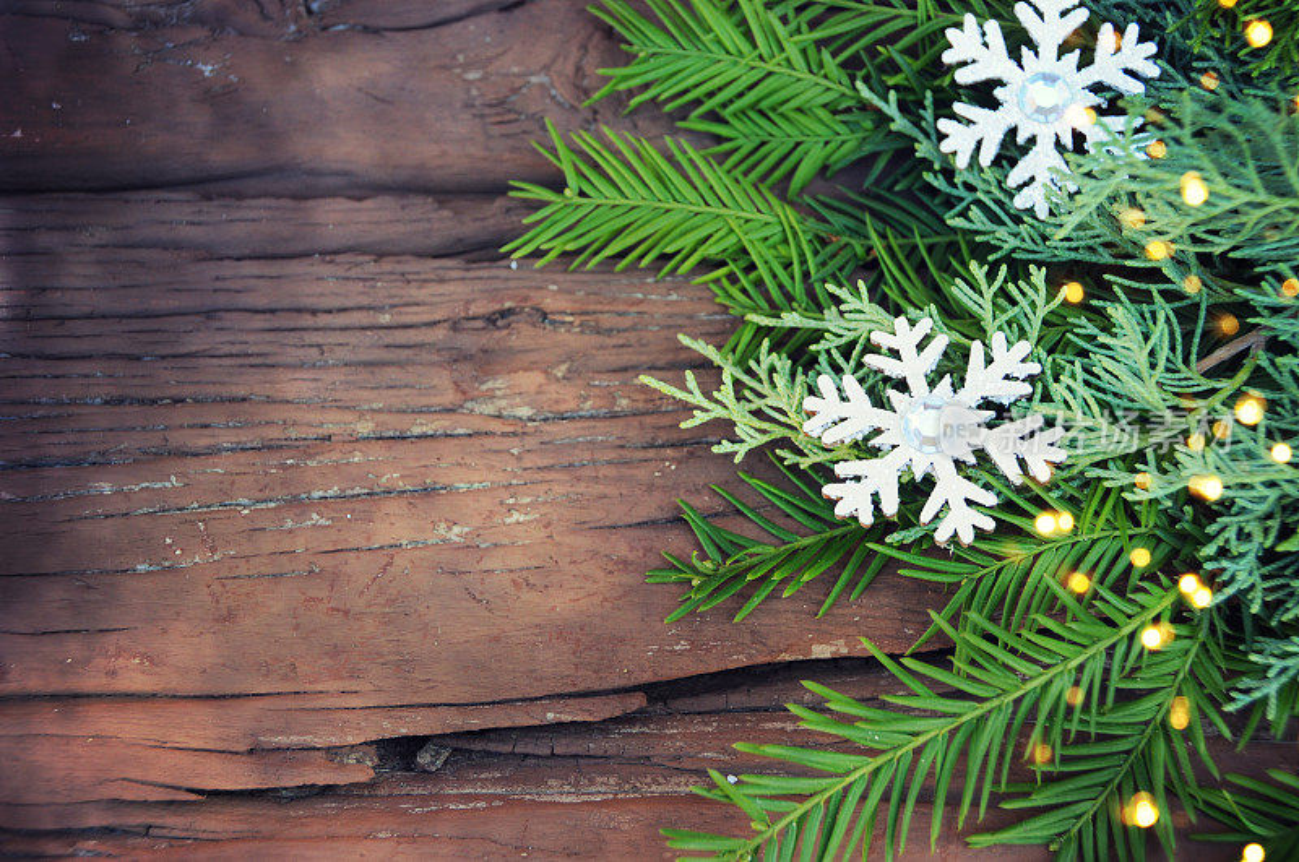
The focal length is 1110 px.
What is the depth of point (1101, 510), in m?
0.193
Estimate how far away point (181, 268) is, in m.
0.227
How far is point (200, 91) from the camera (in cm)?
23.2
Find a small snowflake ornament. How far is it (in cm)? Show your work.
Location: (932, 431)
Opposite edges: (806, 431), (1062, 431)
Size in pixels = 1062 - 806 = 256 px
Actual size ≈ 4.2 cm
Depth = focal length * actual size / size in pixels = 1110 * 4.2 / 256 = 18.2 cm
